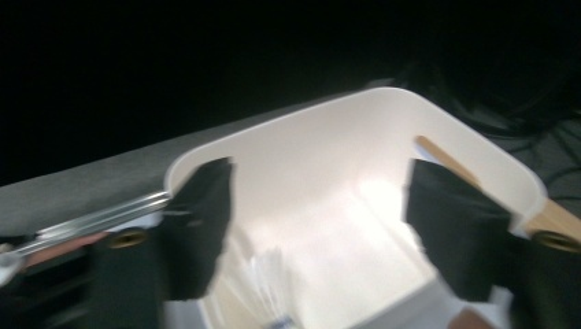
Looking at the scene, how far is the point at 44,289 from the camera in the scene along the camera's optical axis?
7.34 inches

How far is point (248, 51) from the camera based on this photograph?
3.889 ft

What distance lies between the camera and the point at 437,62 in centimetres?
137.2

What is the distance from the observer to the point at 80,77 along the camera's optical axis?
102.2 cm

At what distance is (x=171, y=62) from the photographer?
3.623 ft

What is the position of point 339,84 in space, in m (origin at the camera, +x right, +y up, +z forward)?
(0.243, 0.393, 1.468)

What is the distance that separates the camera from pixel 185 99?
1224 mm

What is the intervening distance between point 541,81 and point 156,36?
1.459 metres

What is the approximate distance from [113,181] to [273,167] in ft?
4.249

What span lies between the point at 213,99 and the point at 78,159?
0.611 m

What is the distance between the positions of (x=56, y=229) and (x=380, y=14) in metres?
1.603

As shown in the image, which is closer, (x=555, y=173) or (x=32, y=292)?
(x=32, y=292)

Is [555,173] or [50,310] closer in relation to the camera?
[50,310]

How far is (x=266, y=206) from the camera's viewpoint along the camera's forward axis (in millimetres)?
352

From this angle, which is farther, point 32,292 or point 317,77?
point 317,77

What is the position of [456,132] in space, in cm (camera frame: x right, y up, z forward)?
(15.6, 3.0, 27.7)

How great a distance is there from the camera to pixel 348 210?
38.3 cm

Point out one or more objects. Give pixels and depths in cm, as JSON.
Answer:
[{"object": "shuttlecock", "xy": [270, 288], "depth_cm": 31.8}]
